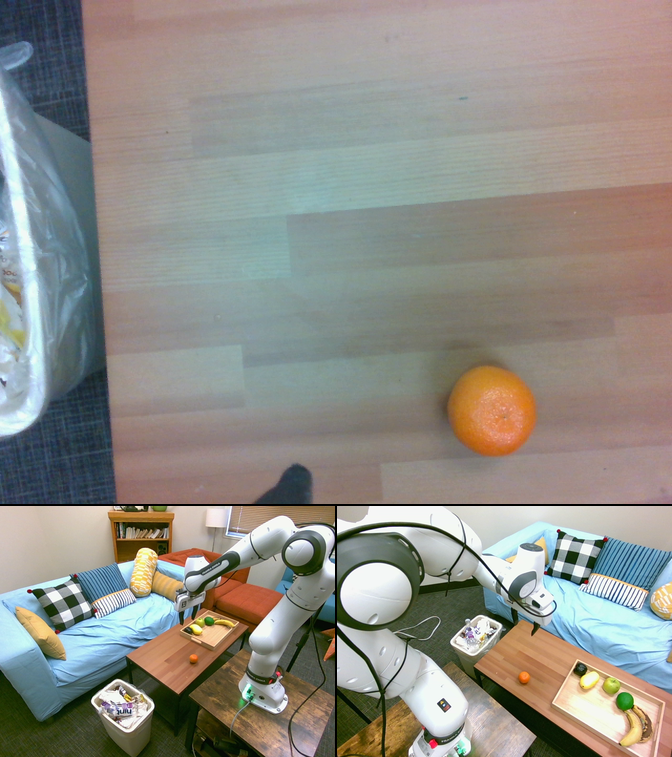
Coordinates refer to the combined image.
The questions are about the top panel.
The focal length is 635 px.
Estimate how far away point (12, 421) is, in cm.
47.3
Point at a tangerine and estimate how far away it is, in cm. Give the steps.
Position in the image: (492, 410)
Edge pixels: (469, 448), (514, 373)
Apparent span = sqrt((514 - 469)^2 + (448 - 373)^2) = 87 px
Physical span: about 4.8 cm
Depth = focal length * physical span / apparent span = 635 * 4.8 / 87 = 35.0 cm
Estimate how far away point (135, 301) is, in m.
0.38
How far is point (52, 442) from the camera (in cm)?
104.1
